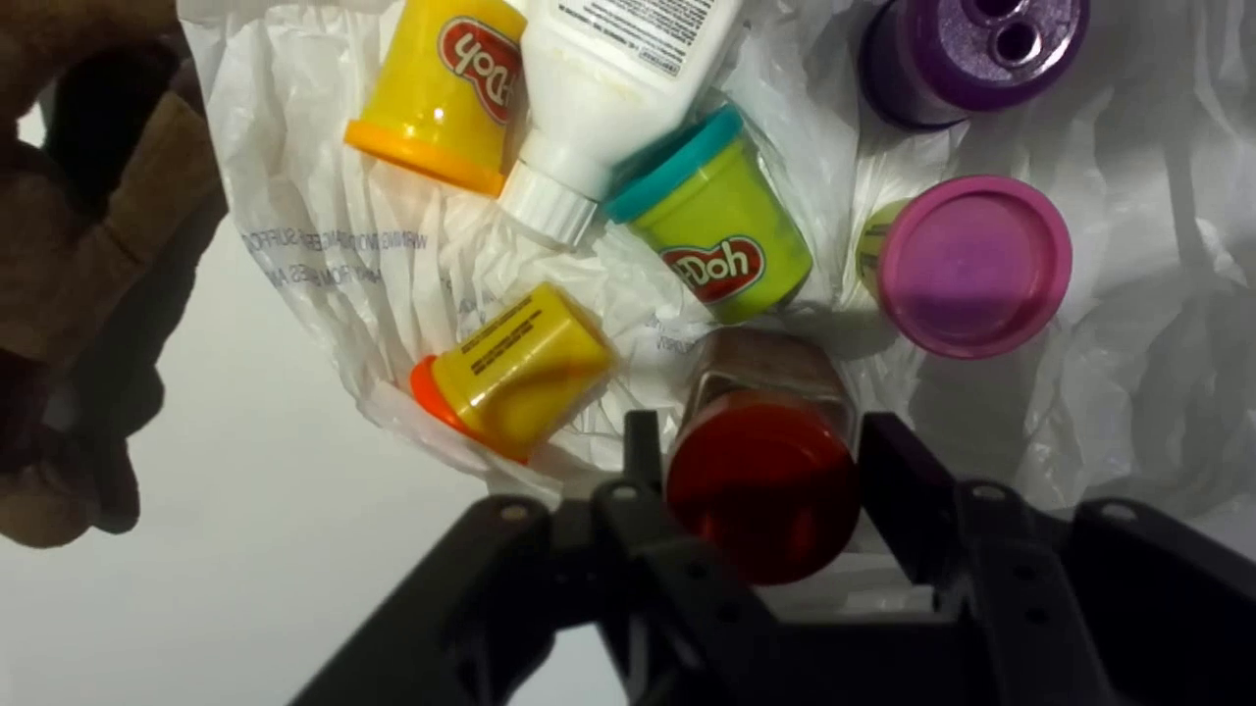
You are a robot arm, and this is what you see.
Operator: Looking at this photo, what's the depth of the green tub @ (732, 222), in centimeters? Round it.
Robot: From the lens, the green tub @ (732, 222) is about 21 cm away.
Operator: Need depth of the pink-lidded tub @ (970, 270) from the camera. [centimeters] Round it.
Robot: The distance from the camera to the pink-lidded tub @ (970, 270) is 20 cm.
Operator: Tell me the width of the pink-lidded tub @ (970, 270) in the real world. [centimeters] Round it.
Robot: The pink-lidded tub @ (970, 270) is roughly 5 cm across.
